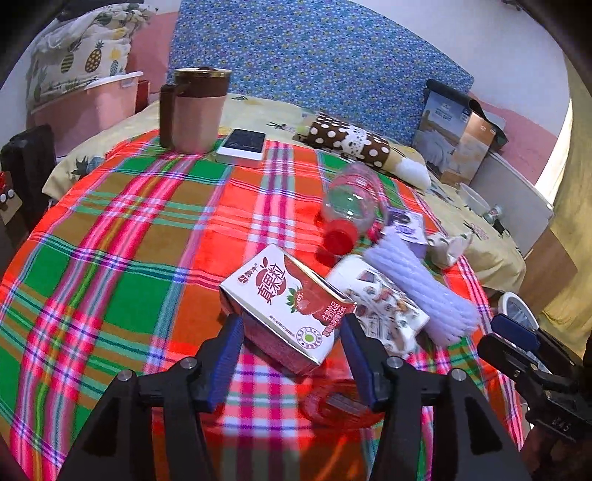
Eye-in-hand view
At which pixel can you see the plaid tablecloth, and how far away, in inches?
(x=121, y=236), 6 inches
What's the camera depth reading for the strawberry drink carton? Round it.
5 inches or so.
